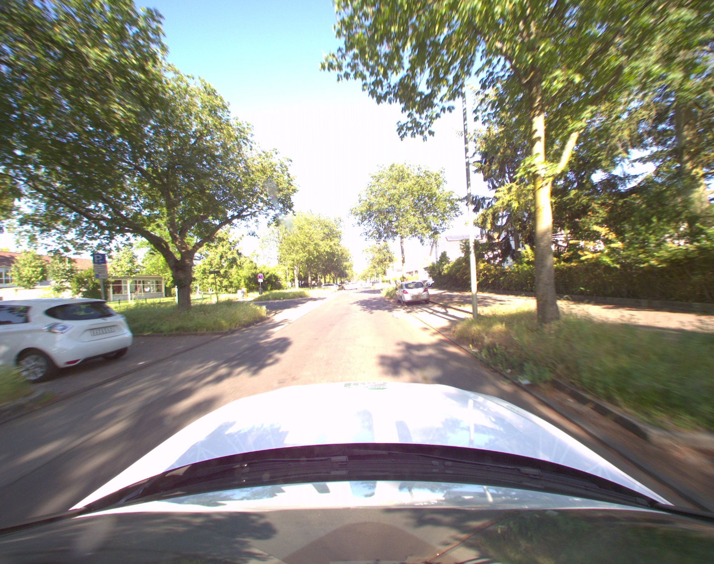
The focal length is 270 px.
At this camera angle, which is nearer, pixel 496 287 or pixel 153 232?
pixel 153 232

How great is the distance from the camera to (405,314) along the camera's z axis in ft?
42.0

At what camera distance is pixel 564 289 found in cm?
1252

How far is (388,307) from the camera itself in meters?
15.8

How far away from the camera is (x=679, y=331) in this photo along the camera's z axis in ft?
12.1

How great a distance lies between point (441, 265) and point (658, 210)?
2018 cm

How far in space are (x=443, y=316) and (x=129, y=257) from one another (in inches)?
1431

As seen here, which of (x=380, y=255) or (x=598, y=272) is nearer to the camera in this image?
(x=598, y=272)

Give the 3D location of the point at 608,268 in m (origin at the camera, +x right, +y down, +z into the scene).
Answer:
(9.66, -0.46, 10.48)

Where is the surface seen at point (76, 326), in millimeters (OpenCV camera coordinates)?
(-5634, 897, 5273)

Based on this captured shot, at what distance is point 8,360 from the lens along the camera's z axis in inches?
199

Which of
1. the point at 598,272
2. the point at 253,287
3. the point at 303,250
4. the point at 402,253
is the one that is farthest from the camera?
the point at 253,287

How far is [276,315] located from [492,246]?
16640 millimetres

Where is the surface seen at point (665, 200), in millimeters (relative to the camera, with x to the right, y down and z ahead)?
(10078, -2611, 8857)

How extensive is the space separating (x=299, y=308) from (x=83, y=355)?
12.2 meters

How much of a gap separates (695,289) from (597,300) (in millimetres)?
3073

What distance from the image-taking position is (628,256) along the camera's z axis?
9.18m

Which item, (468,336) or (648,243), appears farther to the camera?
(648,243)

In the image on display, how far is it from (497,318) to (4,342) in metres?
10.3

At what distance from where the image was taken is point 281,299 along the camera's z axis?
28027mm

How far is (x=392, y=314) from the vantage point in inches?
484

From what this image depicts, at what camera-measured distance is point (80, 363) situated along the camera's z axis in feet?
17.5

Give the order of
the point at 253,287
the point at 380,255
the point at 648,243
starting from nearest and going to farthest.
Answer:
the point at 648,243
the point at 253,287
the point at 380,255
